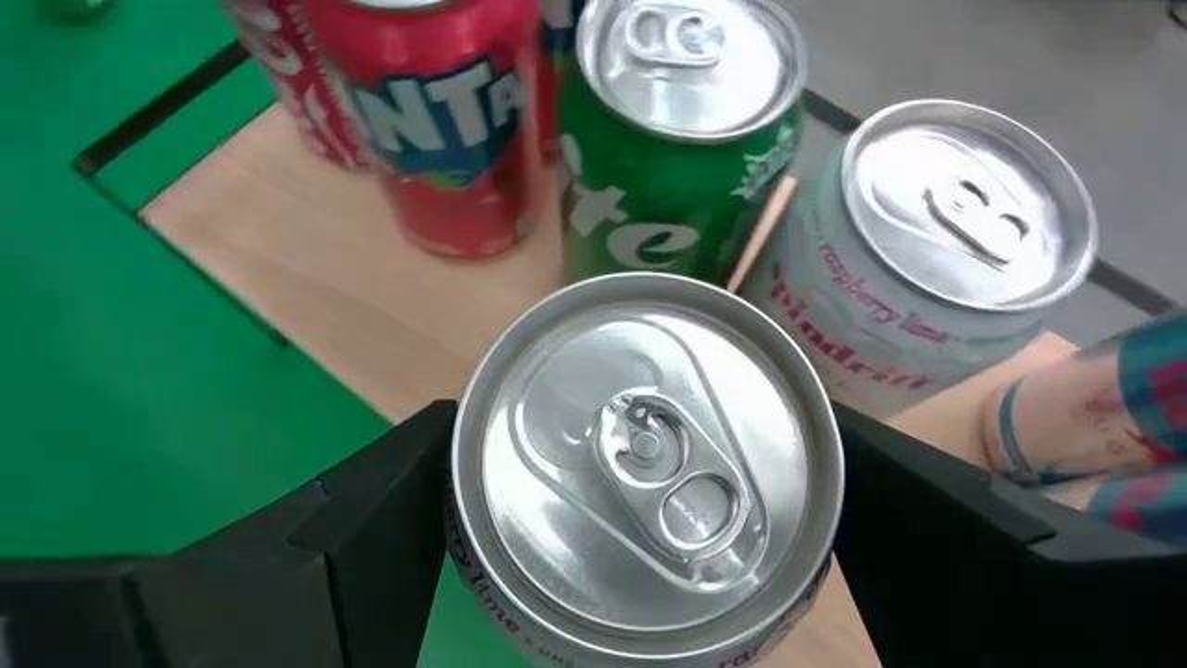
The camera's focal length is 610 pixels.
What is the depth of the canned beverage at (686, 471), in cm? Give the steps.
Real span ~ 5.6 cm
Edge pixels: (451, 465), (842, 476)
Apparent span = sqrt((842 - 451)**2 + (476 - 465)**2) = 391 px
Distance from the camera = focal length * real span / apparent span = 610 * 5.6 / 391 = 8.7 cm
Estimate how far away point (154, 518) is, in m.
0.35
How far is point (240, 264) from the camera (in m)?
0.25
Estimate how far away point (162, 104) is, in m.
0.24
